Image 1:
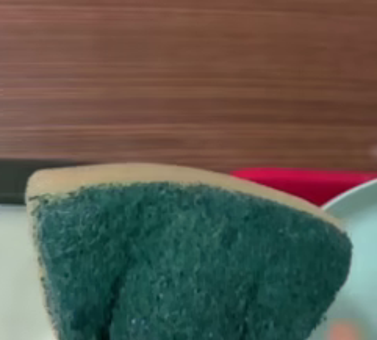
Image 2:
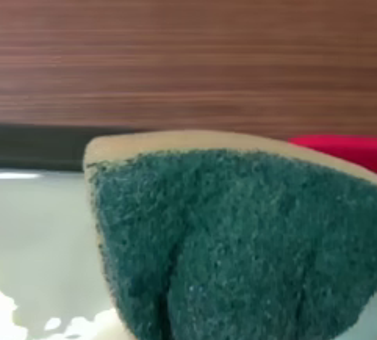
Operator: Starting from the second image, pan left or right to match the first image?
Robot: right
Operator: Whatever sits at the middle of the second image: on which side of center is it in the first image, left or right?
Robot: left
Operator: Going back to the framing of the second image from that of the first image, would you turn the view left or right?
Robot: left
